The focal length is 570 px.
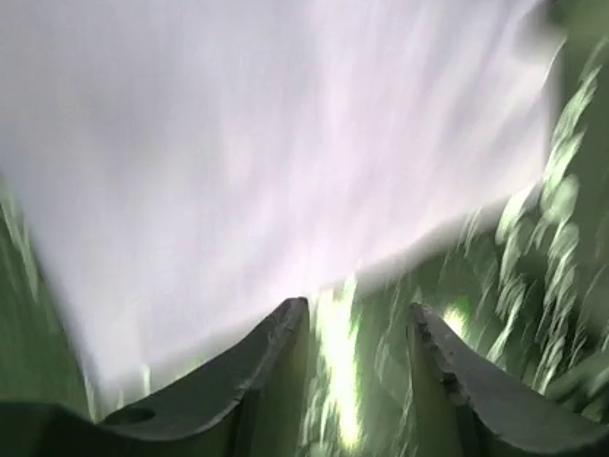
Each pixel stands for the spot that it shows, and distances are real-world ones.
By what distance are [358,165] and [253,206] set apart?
4.9 centimetres

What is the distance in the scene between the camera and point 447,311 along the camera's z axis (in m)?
0.324

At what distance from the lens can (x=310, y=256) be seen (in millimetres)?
252

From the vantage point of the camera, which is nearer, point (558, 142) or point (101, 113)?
point (101, 113)

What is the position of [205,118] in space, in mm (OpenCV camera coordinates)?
(-33, -37, 198)

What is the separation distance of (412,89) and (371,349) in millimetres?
138

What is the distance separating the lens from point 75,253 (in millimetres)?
199

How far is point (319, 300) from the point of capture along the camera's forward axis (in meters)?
0.266

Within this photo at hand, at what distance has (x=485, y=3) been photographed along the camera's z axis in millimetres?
242

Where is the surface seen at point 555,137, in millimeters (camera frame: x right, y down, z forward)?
(143, -52, 312)

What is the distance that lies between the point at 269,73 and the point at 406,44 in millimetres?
63

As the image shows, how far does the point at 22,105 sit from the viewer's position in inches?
6.81

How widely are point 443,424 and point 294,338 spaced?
4.2cm

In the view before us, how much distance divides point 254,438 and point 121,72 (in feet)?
0.426

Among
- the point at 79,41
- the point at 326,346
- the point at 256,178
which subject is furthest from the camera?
the point at 326,346

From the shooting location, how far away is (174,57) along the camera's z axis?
184 millimetres

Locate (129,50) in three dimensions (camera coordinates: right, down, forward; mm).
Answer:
(-52, -53, 177)

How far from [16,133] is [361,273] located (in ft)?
0.513

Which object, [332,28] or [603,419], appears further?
[603,419]

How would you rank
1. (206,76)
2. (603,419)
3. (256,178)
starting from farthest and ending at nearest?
(603,419) > (256,178) > (206,76)

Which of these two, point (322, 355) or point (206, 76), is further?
point (322, 355)

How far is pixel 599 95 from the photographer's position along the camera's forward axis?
321 millimetres

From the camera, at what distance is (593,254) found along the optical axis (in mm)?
390
